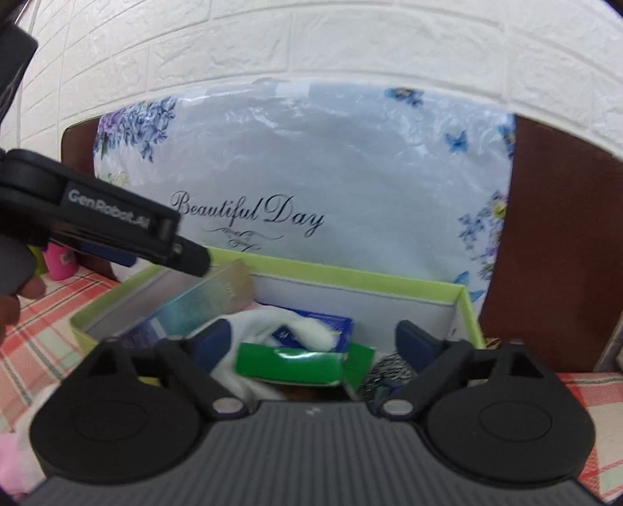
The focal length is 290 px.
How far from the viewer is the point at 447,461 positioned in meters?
0.038

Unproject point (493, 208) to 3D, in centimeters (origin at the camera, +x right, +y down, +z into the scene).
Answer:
(14.7, -3.6, 20.1)

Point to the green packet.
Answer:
[288, 363]

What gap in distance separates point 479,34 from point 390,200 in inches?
7.22

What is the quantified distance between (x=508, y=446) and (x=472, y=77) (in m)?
0.261

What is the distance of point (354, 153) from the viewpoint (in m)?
0.220

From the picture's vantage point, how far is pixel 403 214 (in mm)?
226

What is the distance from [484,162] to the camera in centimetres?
19.2

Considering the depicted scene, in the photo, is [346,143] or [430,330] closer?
[346,143]

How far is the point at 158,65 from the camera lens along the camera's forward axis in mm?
261

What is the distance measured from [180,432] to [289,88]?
0.245 meters

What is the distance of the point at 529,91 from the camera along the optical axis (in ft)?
0.565

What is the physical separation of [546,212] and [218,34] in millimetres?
364

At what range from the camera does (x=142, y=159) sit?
0.922 ft

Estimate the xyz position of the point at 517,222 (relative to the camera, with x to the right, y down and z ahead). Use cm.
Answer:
(17.2, -2.5, 19.8)

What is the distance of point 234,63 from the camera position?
0.241 meters

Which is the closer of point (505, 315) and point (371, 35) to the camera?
point (371, 35)
